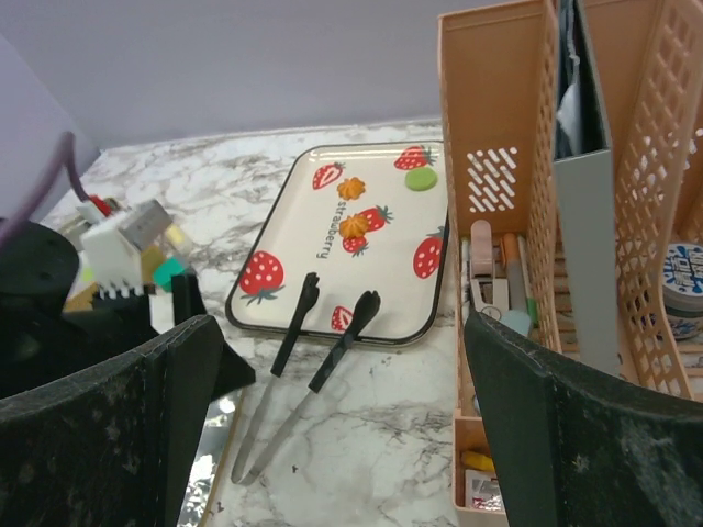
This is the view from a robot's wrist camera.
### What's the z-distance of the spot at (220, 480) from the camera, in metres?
0.424 m

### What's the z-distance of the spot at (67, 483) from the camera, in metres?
0.073 m

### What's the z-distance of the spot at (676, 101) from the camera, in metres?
0.299 m

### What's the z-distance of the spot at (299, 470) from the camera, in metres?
0.413 m

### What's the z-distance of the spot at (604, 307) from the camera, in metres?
0.224 m

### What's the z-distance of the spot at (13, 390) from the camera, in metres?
0.249 m

